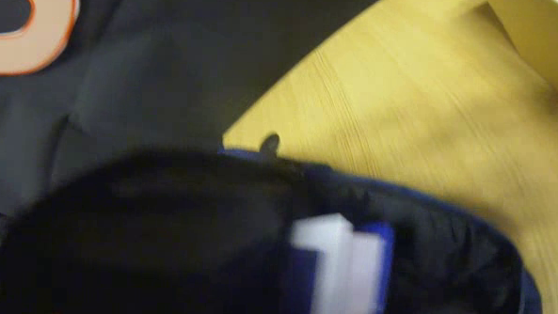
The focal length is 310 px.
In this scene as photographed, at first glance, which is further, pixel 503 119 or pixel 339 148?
pixel 339 148

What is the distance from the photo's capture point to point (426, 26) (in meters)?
0.33

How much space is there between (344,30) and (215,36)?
207 mm

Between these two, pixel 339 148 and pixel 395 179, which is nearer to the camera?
pixel 395 179

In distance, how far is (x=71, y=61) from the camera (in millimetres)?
381

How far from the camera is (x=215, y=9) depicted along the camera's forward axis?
15.17 inches

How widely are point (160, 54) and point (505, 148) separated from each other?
18.59 inches

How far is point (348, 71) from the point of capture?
0.41m

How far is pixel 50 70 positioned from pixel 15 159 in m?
0.23

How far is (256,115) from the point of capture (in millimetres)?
568

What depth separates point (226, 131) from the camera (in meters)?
0.64

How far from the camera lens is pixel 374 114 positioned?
0.35 m

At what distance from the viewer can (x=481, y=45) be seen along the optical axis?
256 millimetres

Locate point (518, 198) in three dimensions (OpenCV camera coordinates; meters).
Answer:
(0.197, 0.026, 0.187)

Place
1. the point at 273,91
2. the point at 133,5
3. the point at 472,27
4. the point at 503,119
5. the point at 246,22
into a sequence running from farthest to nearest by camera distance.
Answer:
1. the point at 273,91
2. the point at 246,22
3. the point at 133,5
4. the point at 472,27
5. the point at 503,119

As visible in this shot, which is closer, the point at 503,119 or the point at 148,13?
the point at 503,119

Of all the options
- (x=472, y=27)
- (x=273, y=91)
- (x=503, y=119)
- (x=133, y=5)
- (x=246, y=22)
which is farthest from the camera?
(x=273, y=91)

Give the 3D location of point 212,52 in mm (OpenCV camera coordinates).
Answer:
(-104, -197, 456)

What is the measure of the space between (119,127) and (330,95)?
400 mm

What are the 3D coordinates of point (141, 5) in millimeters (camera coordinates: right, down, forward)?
(-183, -254, 342)

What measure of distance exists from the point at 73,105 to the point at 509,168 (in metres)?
0.63

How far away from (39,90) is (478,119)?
63.0 cm

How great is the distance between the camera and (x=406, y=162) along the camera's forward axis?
0.958 feet
